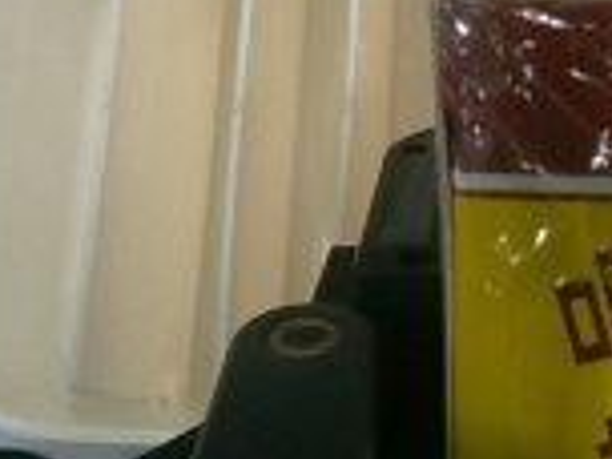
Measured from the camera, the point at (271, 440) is 6.5 centimetres away.
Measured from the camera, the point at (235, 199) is 19.9 centimetres away.
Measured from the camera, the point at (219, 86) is 24.5 centimetres away.
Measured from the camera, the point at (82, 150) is 24.3 centimetres away.
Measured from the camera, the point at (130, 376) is 20.8 centimetres away.
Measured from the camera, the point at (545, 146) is 6.0 centimetres away.
